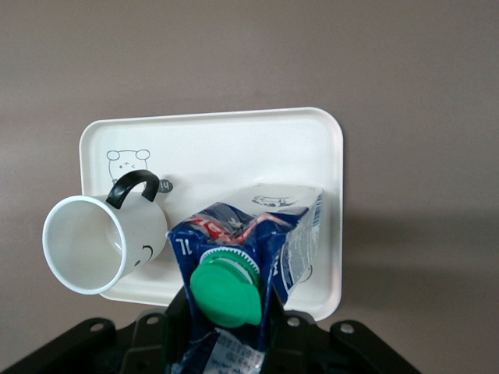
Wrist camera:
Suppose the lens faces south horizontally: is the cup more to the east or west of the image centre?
east
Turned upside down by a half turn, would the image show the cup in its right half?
yes
